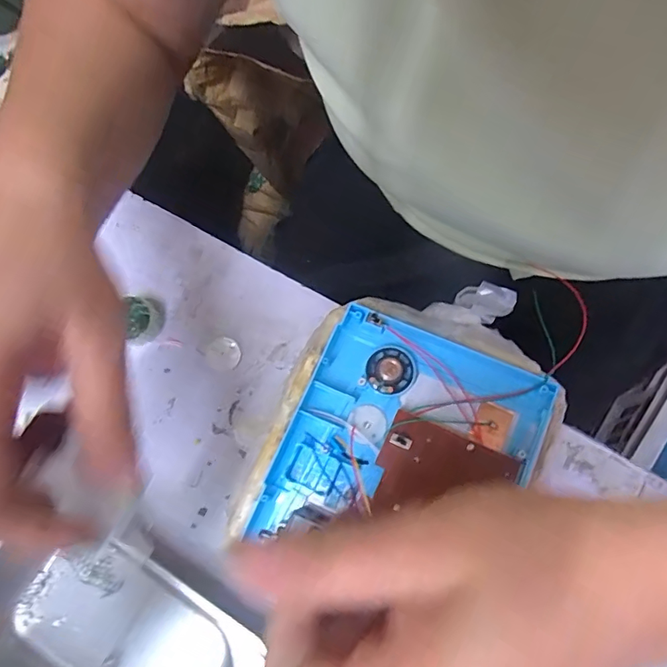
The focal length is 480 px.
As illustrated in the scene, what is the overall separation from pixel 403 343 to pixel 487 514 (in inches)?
6.47

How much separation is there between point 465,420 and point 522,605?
16.8 centimetres

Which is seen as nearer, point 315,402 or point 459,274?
point 315,402

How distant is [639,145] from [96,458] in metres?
0.241

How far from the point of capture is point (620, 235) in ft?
0.742

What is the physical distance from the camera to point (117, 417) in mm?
180

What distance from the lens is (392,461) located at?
0.870 ft

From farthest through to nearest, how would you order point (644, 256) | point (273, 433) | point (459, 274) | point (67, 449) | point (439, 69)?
point (459, 274) > point (273, 433) > point (644, 256) > point (439, 69) > point (67, 449)

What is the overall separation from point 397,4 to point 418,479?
226 millimetres

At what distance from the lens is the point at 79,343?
0.557 ft

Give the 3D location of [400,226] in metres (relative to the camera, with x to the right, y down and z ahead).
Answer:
(0.054, -0.085, 0.387)

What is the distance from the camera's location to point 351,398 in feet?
0.937

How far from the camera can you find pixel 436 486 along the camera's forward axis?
261 millimetres

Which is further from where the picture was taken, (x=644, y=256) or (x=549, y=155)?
(x=644, y=256)

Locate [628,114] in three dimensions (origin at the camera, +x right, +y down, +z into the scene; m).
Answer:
(0.115, -0.085, 0.187)

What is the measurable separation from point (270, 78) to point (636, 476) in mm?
573

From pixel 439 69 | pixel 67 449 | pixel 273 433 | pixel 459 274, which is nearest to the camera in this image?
pixel 67 449

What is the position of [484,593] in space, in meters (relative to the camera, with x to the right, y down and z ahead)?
(0.037, 0.064, 0.113)

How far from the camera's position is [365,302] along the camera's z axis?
303mm

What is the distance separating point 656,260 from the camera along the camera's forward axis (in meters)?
0.239

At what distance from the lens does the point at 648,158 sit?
193mm

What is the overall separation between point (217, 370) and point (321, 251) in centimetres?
13.8

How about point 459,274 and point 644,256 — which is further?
point 459,274
